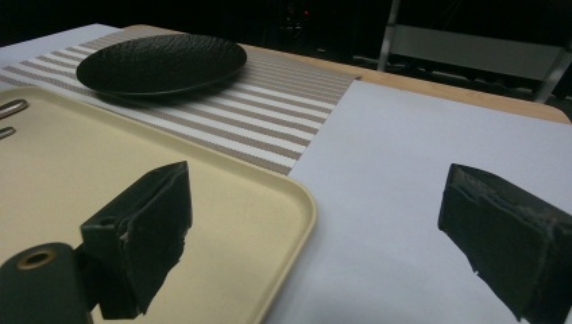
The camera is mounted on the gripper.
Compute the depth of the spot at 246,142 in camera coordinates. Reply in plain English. From the viewpoint of this photo, the spot at 246,142 is 11 inches away.
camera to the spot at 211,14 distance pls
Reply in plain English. From where the picture was taken, the spot at 211,14 is about 56 inches away.
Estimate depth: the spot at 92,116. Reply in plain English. The z-distance from the camera to the spot at 92,116 is 12 inches.
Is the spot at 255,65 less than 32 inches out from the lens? Yes.
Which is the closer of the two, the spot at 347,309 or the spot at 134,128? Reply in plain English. Of the spot at 347,309 and the spot at 134,128, the lower depth value goes to the spot at 347,309.
